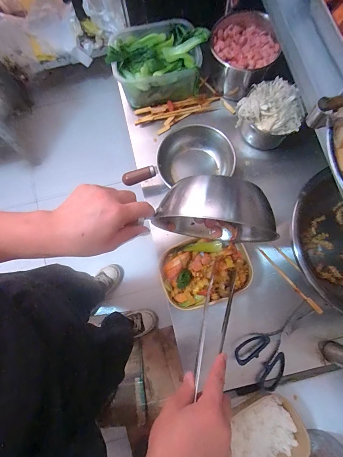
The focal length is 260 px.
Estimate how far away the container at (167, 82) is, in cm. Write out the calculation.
Opposite edges: (112, 72), (202, 54)
Actual size ~ 20.9 cm
Apparent size = sqrt((202 - 112)**2 + (72 - 54)**2) = 92 px
Depth = focal length * actual size / apparent size = 260 * 20.9 / 92 = 59.1 cm
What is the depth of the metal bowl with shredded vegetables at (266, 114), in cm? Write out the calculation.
Opposite edges: (241, 134), (299, 91)
Actual size ~ 15.8 cm
Apparent size = sqrt((299 - 241)**2 + (134 - 91)**2) = 72 px
Depth = focal length * actual size / apparent size = 260 * 15.8 / 72 = 57.1 cm
